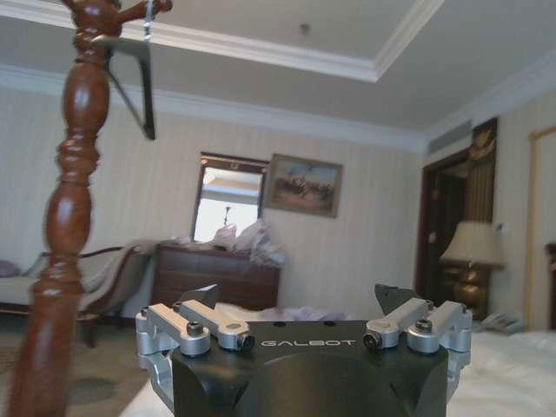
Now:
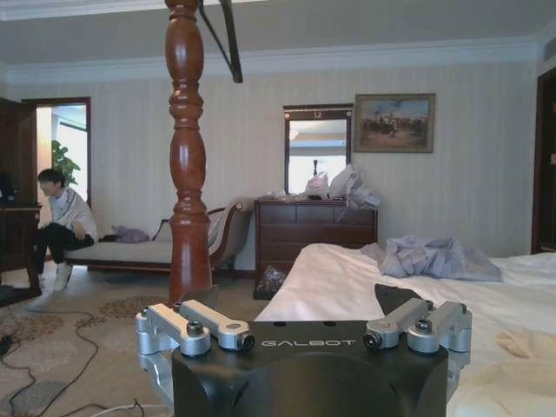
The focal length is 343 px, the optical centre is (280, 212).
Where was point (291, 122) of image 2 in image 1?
[207, 168]
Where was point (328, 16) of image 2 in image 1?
[256, 78]
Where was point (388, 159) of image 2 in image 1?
[296, 218]
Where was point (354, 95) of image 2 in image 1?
[272, 154]
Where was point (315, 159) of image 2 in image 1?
[228, 205]
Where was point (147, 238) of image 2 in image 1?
[16, 272]
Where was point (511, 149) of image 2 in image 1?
[400, 224]
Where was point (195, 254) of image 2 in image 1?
[57, 332]
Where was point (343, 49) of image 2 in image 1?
[266, 109]
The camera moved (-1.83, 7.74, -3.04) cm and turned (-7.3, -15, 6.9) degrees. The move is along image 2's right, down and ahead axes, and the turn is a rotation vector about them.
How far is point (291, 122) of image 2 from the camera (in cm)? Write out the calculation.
In image 1: (207, 168)
Lens distortion: small
Without the rotation = (207, 168) rotated by (7.3, 15, -6.9) degrees = (290, 128)
Parallax in y = 128 - 122 = 6 px, too small to triangulate
Depth ≈ 369.6 cm
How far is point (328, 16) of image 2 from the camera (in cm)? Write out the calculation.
In image 1: (256, 78)
Lens distortion: small
Without the rotation = (256, 78) rotated by (7.3, 15, -6.9) degrees = (328, 22)
Parallax in y = 22 - 16 = 6 px, too small to triangulate
Depth ≈ 301.8 cm
